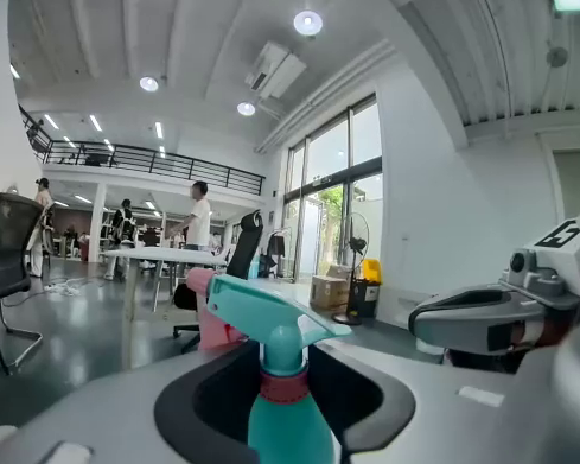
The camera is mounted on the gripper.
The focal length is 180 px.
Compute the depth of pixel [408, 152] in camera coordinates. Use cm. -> About 241.0 cm.
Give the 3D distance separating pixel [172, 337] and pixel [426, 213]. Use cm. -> The distance is about 320.2 cm.
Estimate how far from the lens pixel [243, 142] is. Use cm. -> I'd estimate 636.1 cm.
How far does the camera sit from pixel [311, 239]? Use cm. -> Roughly 486.6 cm from the viewpoint.
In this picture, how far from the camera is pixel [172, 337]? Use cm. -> I'd estimate 117.8 cm.
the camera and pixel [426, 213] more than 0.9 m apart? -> Yep
